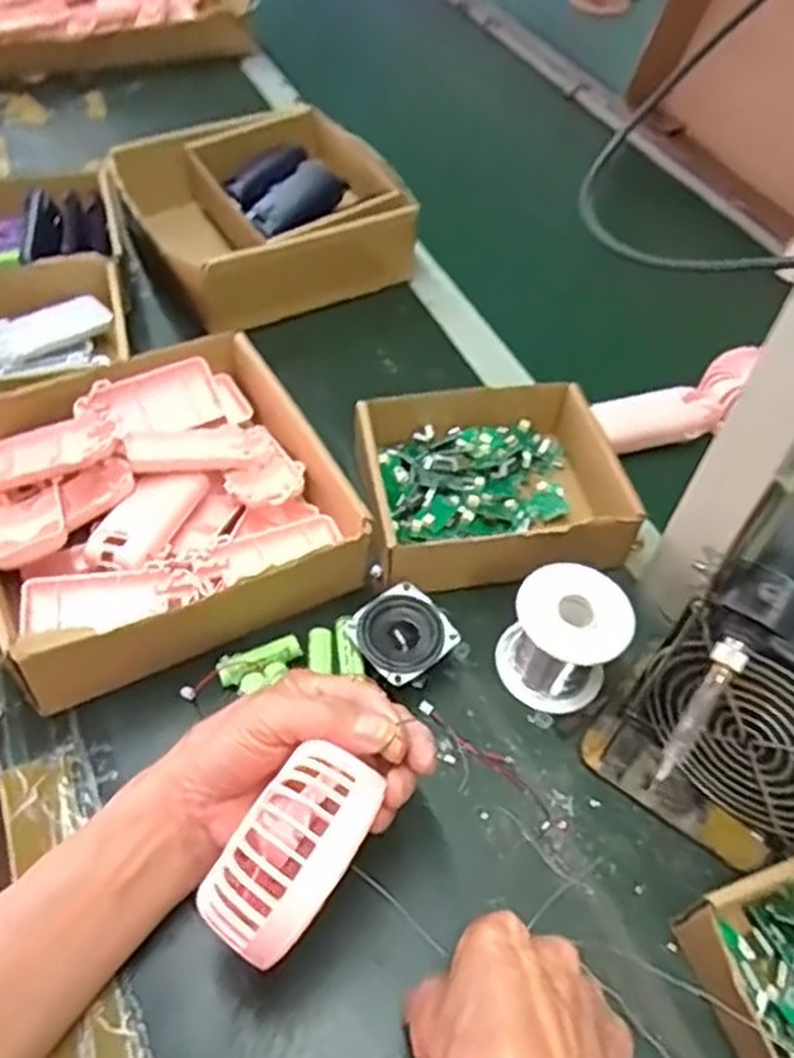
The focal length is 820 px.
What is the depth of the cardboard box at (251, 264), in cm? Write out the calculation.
Edge pixels: (142, 256), (402, 180)
Real span ~ 24.7 cm
Span in the image = sqrt((402 - 142)**2 + (256 - 180)**2) = 271 px
Distance from the camera = focal length * real span / span in the image = 820 * 24.7 / 271 = 74.7 cm
